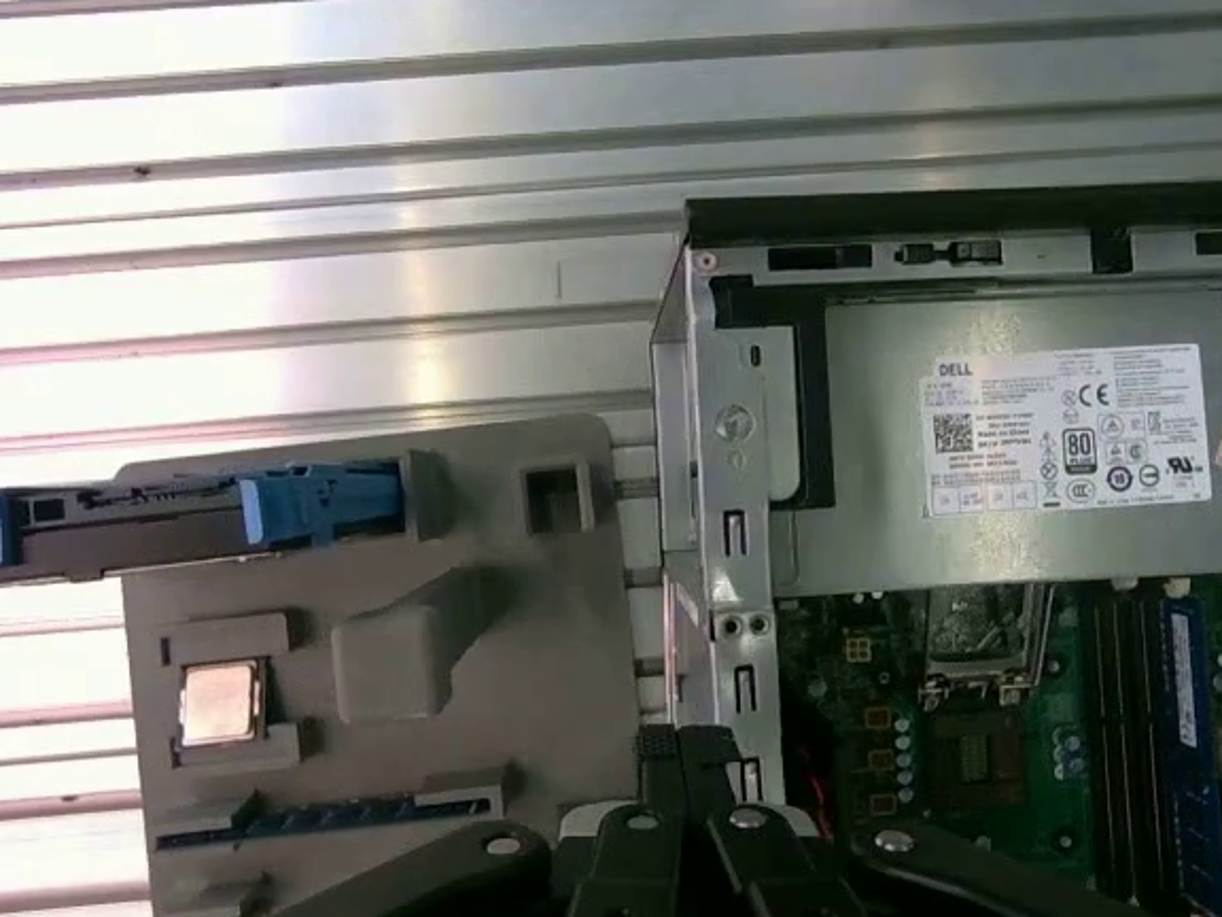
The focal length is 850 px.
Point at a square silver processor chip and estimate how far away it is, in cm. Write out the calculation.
Pixel: (221, 695)
Edge pixels: (181, 703), (262, 703)
Size in pixels = 262 - 181 = 81 px
Actual size ≈ 3.4 cm
Distance from the camera = focal length * actual size / size in pixels = 850 * 3.4 / 81 = 35.7 cm
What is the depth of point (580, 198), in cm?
38.4
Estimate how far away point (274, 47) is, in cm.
38.5
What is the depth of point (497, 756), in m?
0.366
